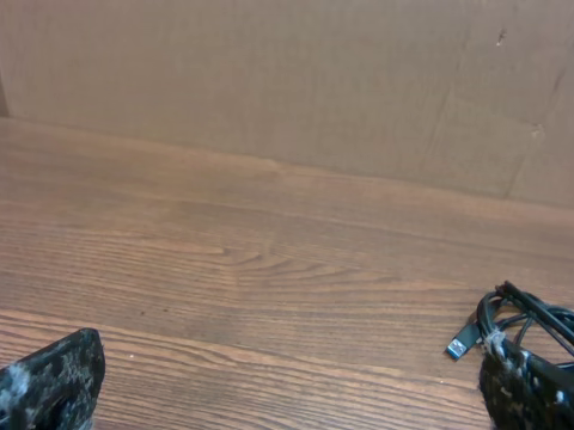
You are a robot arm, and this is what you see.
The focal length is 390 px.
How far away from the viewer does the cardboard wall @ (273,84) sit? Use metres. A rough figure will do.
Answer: Roughly 0.56 m
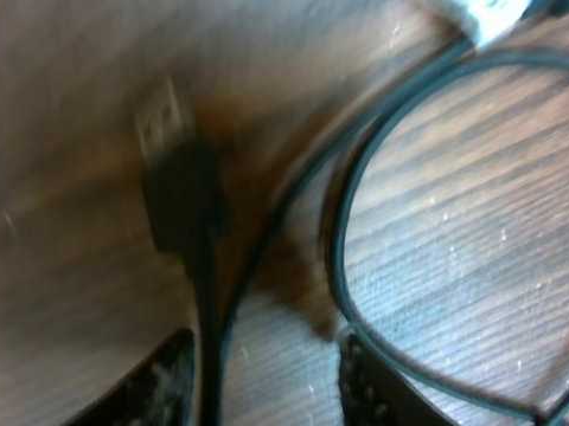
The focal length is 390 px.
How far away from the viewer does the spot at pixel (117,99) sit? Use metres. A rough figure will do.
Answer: Roughly 0.08 m
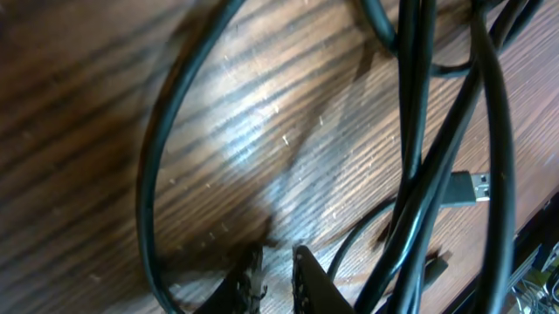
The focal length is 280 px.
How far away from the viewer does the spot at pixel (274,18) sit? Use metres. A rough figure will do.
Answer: Roughly 0.06 m
